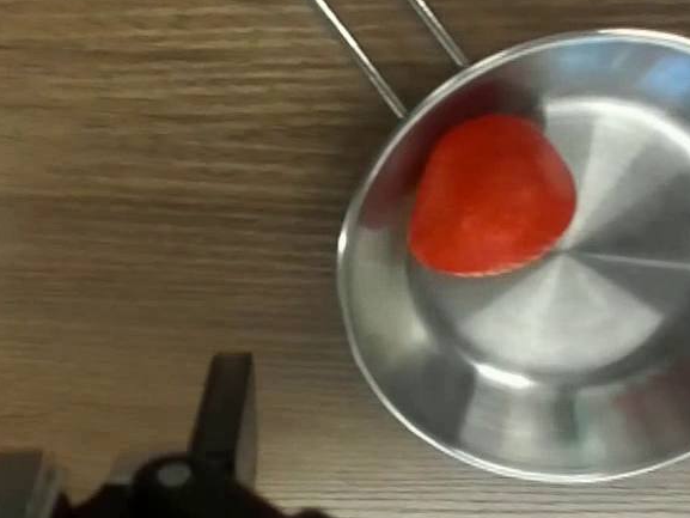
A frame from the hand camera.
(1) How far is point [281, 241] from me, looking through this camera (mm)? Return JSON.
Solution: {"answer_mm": 272}
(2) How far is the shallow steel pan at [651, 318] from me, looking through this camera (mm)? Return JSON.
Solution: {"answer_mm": 266}
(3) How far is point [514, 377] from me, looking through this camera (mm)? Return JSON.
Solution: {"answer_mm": 277}
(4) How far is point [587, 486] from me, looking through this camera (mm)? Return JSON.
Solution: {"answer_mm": 295}
